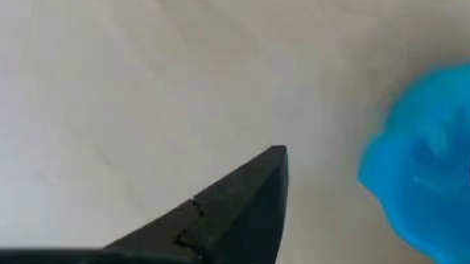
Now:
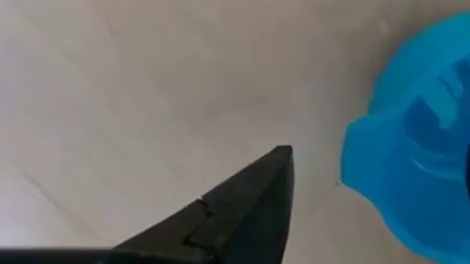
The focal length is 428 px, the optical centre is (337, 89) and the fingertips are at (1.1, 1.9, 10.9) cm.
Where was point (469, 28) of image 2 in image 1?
out of view
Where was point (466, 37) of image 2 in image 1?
[469, 83]
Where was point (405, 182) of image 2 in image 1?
[410, 189]
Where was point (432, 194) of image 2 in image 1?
[425, 204]
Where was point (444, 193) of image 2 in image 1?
[434, 204]
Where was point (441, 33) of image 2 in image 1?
[450, 77]
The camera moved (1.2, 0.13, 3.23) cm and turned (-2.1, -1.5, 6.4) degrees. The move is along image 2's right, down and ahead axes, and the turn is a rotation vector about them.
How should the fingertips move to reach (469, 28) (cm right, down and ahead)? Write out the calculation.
Same point in image 1: out of view, so can't triangulate
Depth by eye ≈ 9.6 cm
Right of the camera = (x - centre x) × depth / focal length = (469 - 337) × 9.6 / 428 = 3.0 cm
Down from the camera = (y - centre y) × depth / focal length = (28 - 89) × 9.6 / 428 = -1.4 cm
Offset = (right, down, depth) - fingertips = (3.0, -1.4, 9.6) - (1.1, 1.9, 10.9) = (1.9, -3.3, -1.3) cm
Would the fingertips close on that exact spot? no
